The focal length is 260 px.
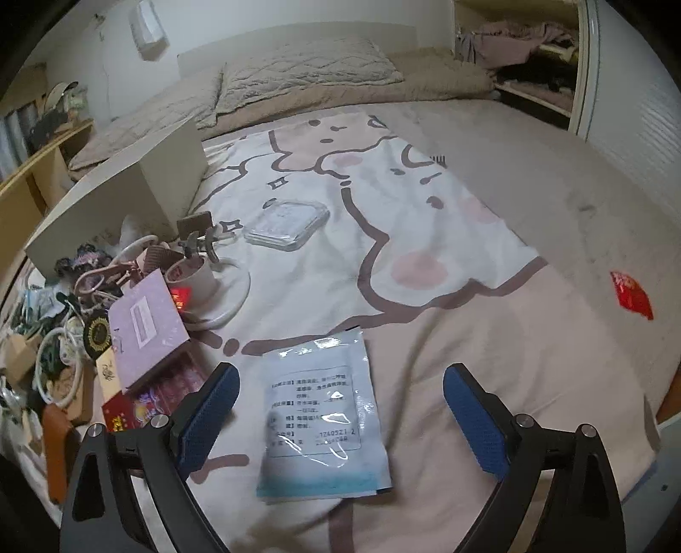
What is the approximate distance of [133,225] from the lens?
8.82 inches

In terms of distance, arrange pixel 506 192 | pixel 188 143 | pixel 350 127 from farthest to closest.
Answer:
pixel 350 127
pixel 188 143
pixel 506 192

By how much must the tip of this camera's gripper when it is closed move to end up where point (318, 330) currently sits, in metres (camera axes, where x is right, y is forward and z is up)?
(-0.018, 0.048, 0.011)

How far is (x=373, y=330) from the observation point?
171 millimetres

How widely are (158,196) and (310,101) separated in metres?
0.722

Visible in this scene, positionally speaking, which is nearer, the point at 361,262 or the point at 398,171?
the point at 361,262

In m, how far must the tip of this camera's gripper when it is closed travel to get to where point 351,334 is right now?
0.040

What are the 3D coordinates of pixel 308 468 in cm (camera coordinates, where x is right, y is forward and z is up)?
(-1.8, 11.2, -8.9)

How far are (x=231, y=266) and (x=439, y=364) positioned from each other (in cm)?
19.5

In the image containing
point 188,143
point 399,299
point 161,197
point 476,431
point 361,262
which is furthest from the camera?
point 188,143

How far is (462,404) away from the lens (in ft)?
0.292

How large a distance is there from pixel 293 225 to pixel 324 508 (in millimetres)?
237

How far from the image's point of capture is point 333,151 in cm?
38.5

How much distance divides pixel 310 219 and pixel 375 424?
0.200m

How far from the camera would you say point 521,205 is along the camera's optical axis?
279 millimetres

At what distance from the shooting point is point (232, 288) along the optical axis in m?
0.212

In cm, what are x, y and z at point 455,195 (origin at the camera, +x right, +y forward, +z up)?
(12.4, 25.6, 10.8)

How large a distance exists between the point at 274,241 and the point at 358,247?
8.1cm

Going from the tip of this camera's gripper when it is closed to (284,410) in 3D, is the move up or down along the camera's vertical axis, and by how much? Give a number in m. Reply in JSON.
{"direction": "down", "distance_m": 0.031}

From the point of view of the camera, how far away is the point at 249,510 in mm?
96

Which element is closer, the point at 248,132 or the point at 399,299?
the point at 399,299

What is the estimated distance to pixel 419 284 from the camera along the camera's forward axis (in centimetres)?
19.4

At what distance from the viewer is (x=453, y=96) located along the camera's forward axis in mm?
764

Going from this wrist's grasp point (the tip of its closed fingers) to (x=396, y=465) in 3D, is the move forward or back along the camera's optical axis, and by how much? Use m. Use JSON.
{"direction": "back", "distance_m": 0.020}

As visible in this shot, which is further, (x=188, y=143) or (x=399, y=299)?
(x=188, y=143)

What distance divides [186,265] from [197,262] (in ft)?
0.041

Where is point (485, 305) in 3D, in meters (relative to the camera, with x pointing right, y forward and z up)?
(0.103, 0.170, -0.009)
